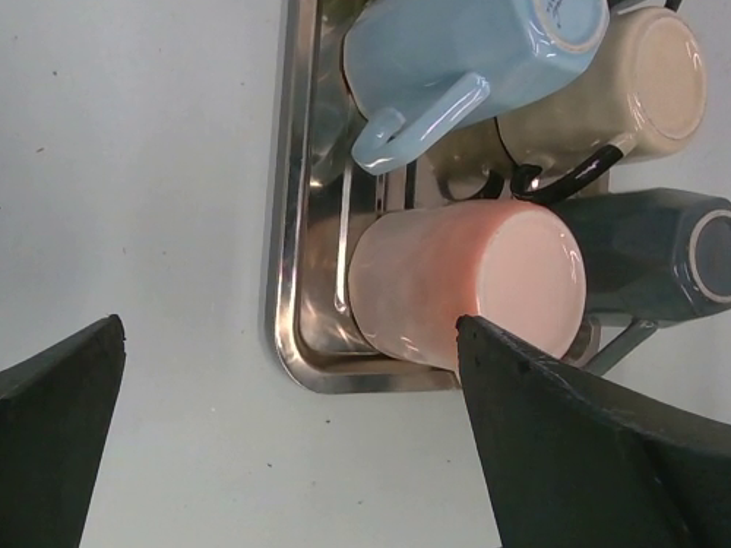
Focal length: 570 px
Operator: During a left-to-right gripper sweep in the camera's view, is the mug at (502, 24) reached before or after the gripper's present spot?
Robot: after
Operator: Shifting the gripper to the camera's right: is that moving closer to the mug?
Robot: yes
